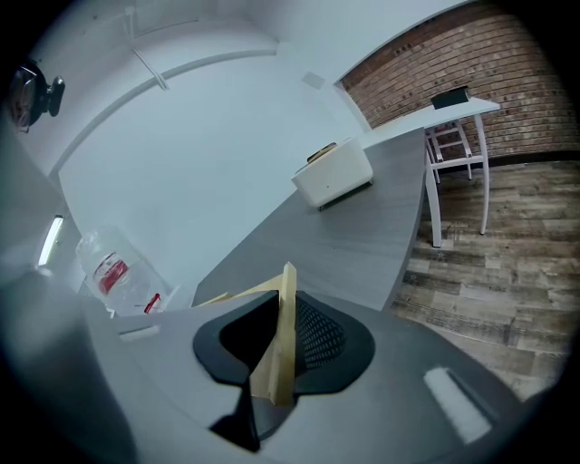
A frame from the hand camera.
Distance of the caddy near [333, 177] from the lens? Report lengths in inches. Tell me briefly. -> The caddy near [333, 177] lies at roughly 12.9 inches from the camera.
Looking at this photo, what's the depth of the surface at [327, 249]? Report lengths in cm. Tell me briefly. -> From the lens, the surface at [327, 249] is about 24.8 centimeters away.
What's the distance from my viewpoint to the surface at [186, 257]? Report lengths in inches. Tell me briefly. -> The surface at [186, 257] sits 25.4 inches from the camera.
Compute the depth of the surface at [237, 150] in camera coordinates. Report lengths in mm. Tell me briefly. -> The camera sees the surface at [237, 150] at a depth of 764 millimeters.
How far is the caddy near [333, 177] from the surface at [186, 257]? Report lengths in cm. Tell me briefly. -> A string stretched from the caddy near [333, 177] to the surface at [186, 257] would measure 80.9 centimeters.
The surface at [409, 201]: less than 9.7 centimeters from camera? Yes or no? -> no
